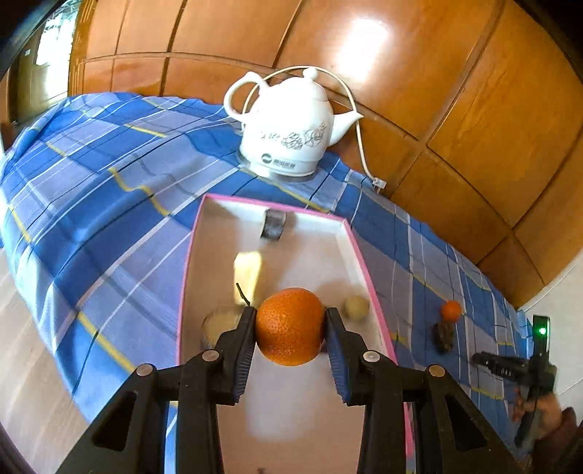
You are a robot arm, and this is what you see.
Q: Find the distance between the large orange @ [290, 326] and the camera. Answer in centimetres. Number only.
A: 9.5
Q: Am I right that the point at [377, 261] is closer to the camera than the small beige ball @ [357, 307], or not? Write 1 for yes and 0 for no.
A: 0
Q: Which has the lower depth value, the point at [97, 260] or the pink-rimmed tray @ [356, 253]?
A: point at [97, 260]
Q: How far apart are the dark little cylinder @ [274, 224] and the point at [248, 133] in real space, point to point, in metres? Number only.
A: 0.192
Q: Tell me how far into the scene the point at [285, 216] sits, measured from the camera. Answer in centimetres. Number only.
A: 25.0
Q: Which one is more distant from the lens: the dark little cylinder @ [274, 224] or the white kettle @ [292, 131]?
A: white kettle
